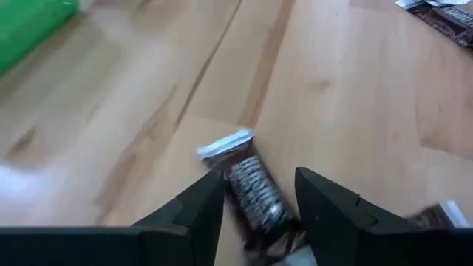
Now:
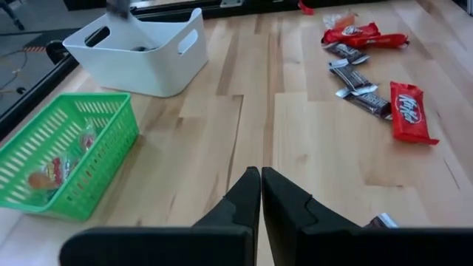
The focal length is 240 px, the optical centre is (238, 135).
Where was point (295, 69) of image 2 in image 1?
out of view
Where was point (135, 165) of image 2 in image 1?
[60, 50]
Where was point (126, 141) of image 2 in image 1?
[52, 9]
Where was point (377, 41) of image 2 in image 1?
out of view
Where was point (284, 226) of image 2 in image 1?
on the gripper
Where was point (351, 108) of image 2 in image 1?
[418, 27]
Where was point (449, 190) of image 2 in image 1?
out of view
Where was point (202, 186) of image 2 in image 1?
[148, 96]
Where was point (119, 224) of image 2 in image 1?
[1, 127]
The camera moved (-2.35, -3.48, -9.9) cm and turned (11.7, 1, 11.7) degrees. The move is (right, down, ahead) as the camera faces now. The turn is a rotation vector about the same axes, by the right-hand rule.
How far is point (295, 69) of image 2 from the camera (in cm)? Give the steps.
Same point in image 1: out of view, so can't triangulate
Depth by eye ≈ 36.5 cm
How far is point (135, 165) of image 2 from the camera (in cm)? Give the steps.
Same point in image 1: (60, 50)
Lens distortion: small
With the camera's turn undone = (60, 50) rotated by (-11.7, -1, -11.7) degrees = (51, 138)
Disparity in x = 51 - 135 = -84 px
Pixels from centre = 51 - 238 = -187 px
Depth = (focal length × move right - pixels from centre × move ahead) / disparity = (240 × (-2.35) - (-187) × (-9.9)) / (-84) = (-564 - 1851.3) / (-84) = -2415.3 / (-84) = 28.8 cm
